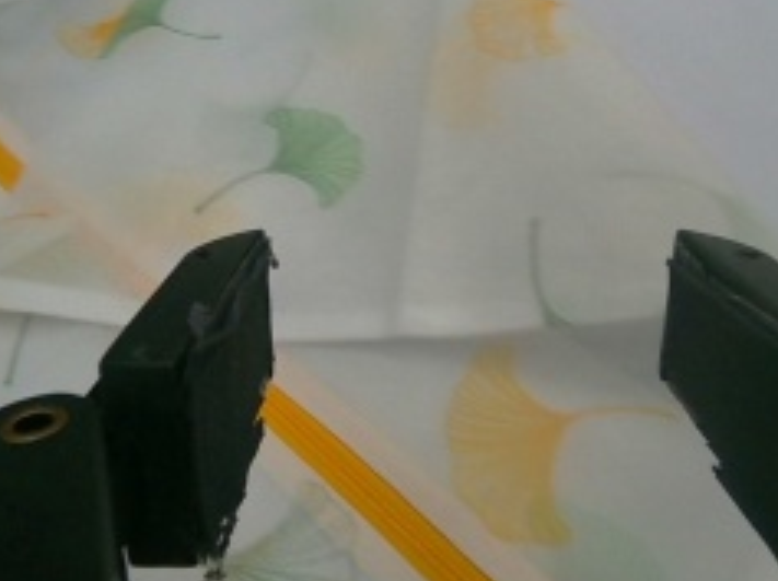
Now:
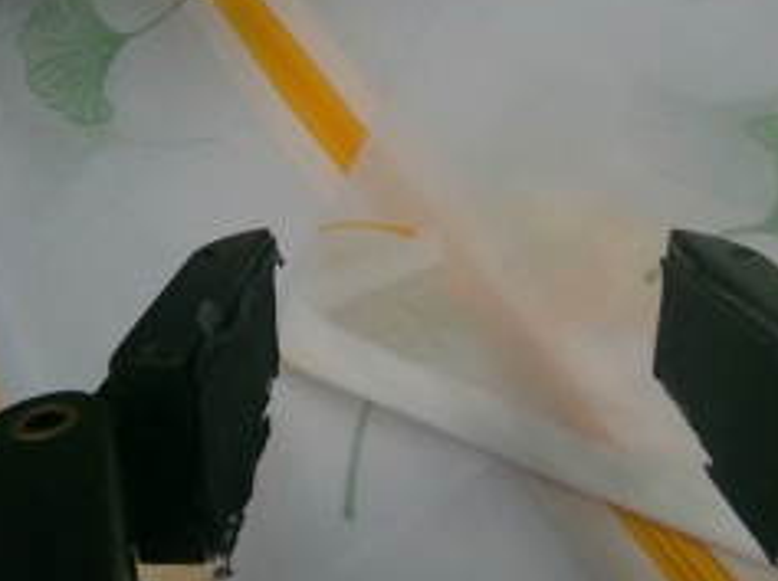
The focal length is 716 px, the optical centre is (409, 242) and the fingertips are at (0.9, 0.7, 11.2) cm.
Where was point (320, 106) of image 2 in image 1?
out of view
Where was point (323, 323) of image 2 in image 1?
out of view
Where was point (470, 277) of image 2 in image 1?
[90, 233]
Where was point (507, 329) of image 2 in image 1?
[113, 256]
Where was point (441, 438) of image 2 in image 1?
[83, 325]
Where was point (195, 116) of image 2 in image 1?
out of view
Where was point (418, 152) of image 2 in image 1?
[58, 170]
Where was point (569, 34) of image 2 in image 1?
[162, 87]
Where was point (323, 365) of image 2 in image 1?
out of view
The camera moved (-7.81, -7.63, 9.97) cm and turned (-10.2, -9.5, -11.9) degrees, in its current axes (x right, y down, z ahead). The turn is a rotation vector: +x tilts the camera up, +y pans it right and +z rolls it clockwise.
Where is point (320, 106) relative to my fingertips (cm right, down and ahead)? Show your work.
Same point in image 1: out of view, so can't triangulate
Depth by eye ≈ 19.6 cm
Right of the camera = (x − centre x) × depth ÷ focal length = (320 − 409) × 19.6 ÷ 716 = -2.4 cm
Down from the camera = (y − centre y) × depth ÷ focal length = (106 − 242) × 19.6 ÷ 716 = -3.7 cm
From the fingertips = (right, down, depth) − fingertips = (-2.4, -3.7, 19.6) − (0.9, 0.7, 11.2) = (-3.3, -4.4, 8.4) cm
Between the fingers? no
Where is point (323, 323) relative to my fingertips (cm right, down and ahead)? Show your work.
Same point in image 1: out of view, so can't triangulate
Depth by eye ≈ 16.6 cm
Right of the camera = (x − centre x) × depth ÷ focal length = (323 − 409) × 16.6 ÷ 716 = -2.0 cm
Down from the camera = (y − centre y) × depth ÷ focal length = (323 − 242) × 16.6 ÷ 716 = 1.9 cm
From the fingertips = (right, down, depth) − fingertips = (-2.0, 1.9, 16.6) − (0.9, 0.7, 11.2) = (-2.9, 1.2, 5.4) cm
Between the fingers? no
